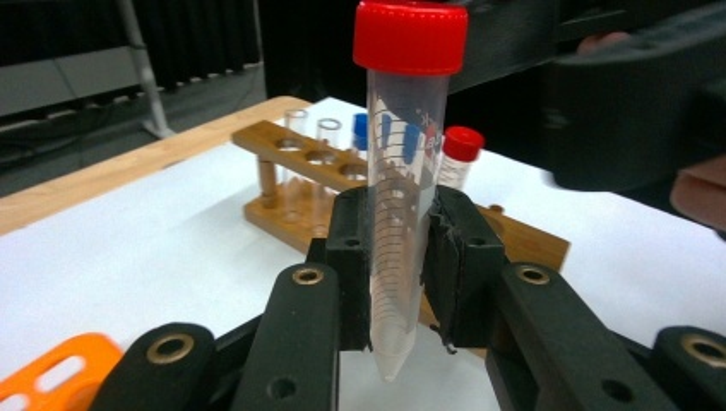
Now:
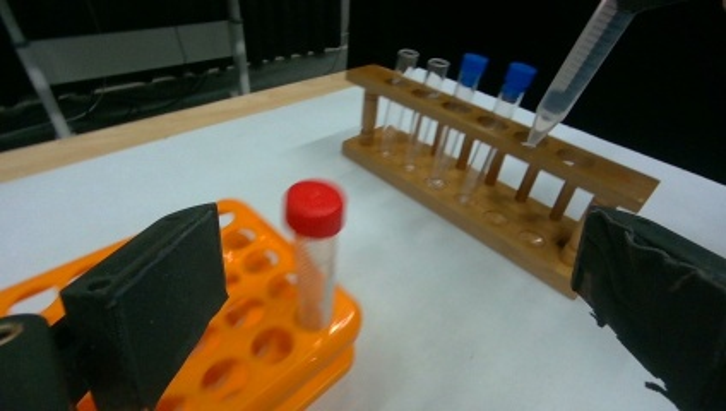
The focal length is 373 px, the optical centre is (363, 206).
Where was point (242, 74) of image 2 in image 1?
[154, 103]
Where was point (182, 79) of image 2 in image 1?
[84, 112]
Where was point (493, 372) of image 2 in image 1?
out of view
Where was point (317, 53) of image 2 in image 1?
[236, 71]
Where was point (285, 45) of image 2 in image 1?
[199, 64]
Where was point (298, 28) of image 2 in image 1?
[212, 46]
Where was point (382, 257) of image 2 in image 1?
hidden
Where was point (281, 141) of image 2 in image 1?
[173, 211]
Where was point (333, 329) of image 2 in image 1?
out of view
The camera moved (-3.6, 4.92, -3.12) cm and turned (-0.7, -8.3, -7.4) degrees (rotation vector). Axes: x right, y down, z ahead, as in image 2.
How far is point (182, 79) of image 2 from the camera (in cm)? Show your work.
In image 1: (84, 112)
Lens distortion: small
With the camera's turn undone = (84, 112) rotated by (0.7, 8.3, 7.4) degrees = (173, 87)
Parallax in x = 173 - 182 = -9 px, too small to triangulate
Depth ≈ 200.7 cm
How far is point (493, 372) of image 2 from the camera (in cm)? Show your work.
In image 1: out of view, so can't triangulate
Depth ≈ 20.8 cm
